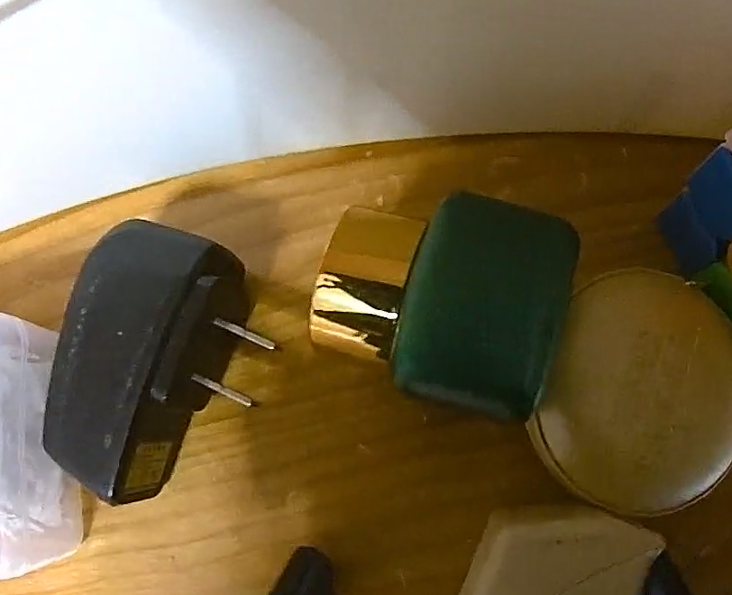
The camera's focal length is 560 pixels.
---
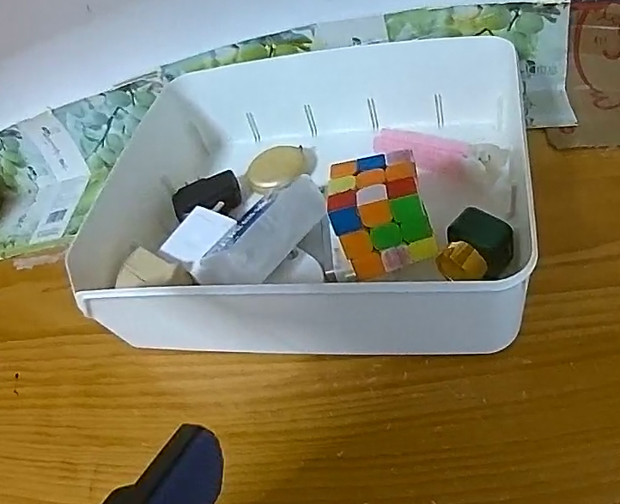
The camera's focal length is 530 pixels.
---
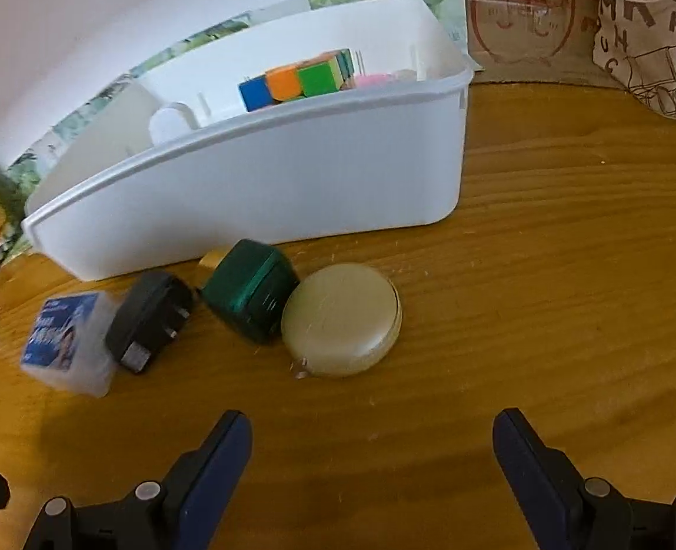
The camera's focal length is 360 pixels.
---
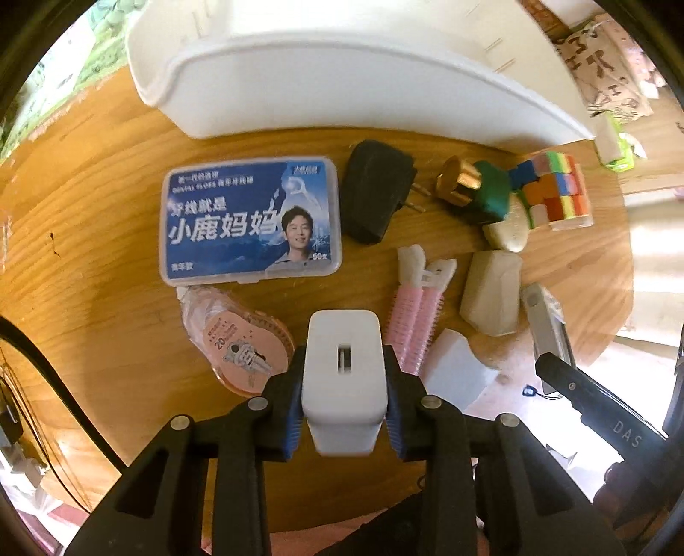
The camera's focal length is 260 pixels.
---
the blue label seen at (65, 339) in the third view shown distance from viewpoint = 17.1 centimeters
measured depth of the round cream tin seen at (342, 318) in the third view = 14.9 centimeters
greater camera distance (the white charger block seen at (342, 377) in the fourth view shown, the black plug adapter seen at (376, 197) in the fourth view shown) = The black plug adapter
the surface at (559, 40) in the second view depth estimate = 39.5 centimeters
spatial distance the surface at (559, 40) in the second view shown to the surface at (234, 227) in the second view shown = 31.1 centimeters
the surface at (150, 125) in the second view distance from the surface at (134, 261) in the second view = 12.6 centimeters
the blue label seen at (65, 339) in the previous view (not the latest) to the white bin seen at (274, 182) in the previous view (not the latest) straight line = 15.5 centimeters
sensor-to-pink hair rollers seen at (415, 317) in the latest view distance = 16.2 centimeters
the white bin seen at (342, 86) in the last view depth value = 9.9 centimeters
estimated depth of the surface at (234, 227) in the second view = 37.8 centimeters
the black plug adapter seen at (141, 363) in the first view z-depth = 11.8 centimeters
